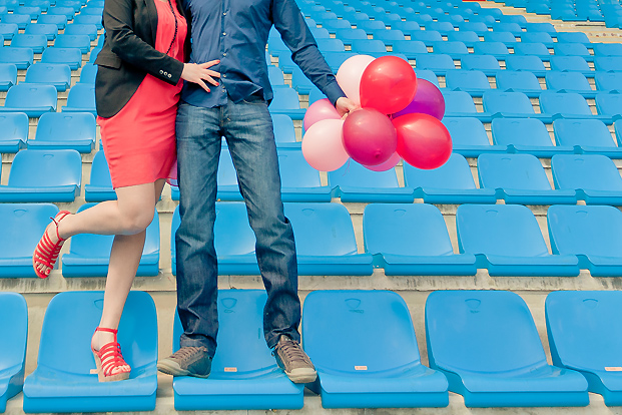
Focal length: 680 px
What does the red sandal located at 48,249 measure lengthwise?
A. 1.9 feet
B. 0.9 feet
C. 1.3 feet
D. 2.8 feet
B.
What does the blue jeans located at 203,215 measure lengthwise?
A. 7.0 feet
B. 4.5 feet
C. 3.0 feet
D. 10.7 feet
C.
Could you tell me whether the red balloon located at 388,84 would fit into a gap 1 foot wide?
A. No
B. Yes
B.
